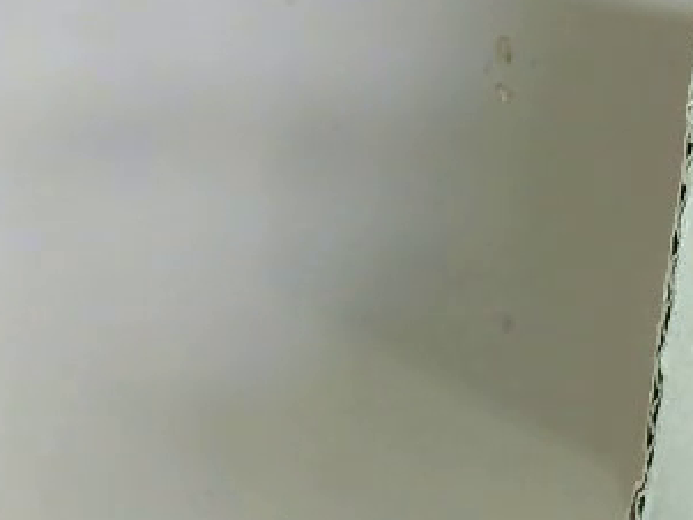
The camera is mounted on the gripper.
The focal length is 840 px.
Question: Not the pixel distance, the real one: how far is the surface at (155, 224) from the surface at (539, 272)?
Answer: 0.131 meters

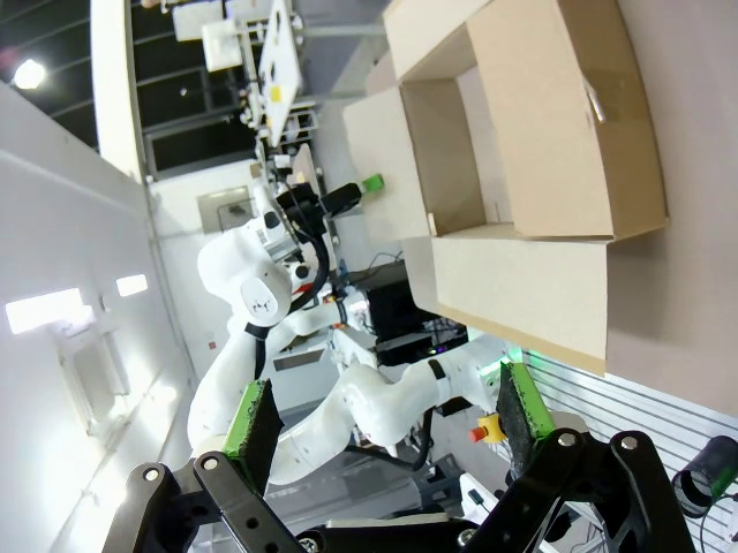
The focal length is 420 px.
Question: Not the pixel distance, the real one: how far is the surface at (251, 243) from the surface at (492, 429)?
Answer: 0.751 meters

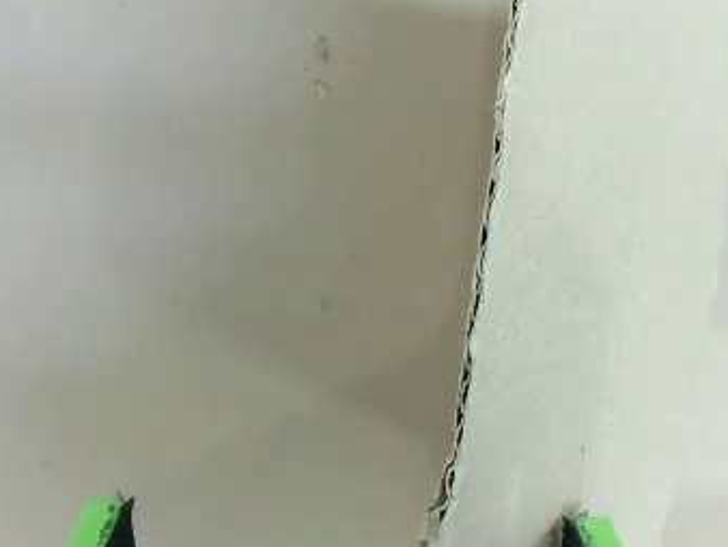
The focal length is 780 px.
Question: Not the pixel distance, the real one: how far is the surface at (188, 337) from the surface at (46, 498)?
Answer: 0.083 meters

